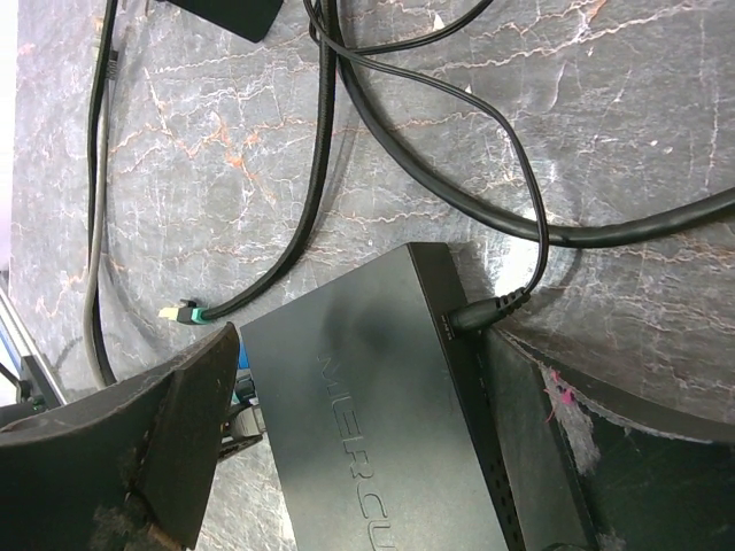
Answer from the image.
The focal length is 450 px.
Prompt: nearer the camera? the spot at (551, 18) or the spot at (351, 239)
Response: the spot at (551, 18)

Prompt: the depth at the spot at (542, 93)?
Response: 13.8 cm

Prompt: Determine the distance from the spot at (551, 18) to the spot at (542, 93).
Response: 2.2 cm

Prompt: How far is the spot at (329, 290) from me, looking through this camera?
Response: 16.3 cm

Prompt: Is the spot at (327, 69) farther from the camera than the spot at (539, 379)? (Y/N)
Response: Y

